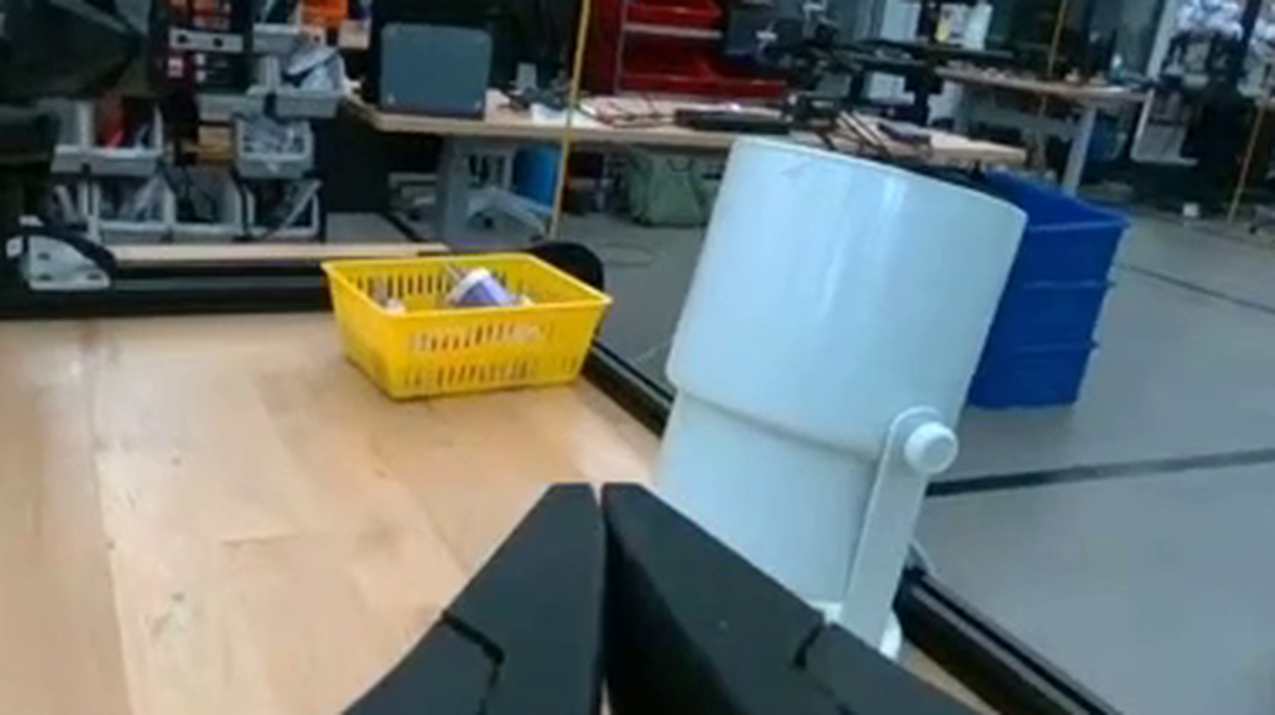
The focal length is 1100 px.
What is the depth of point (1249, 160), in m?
4.99
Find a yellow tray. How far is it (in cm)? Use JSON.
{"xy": [440, 349], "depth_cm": 64.4}
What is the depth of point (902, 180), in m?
0.35
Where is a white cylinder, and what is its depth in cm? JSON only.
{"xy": [861, 251], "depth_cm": 35.9}
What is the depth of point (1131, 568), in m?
2.30
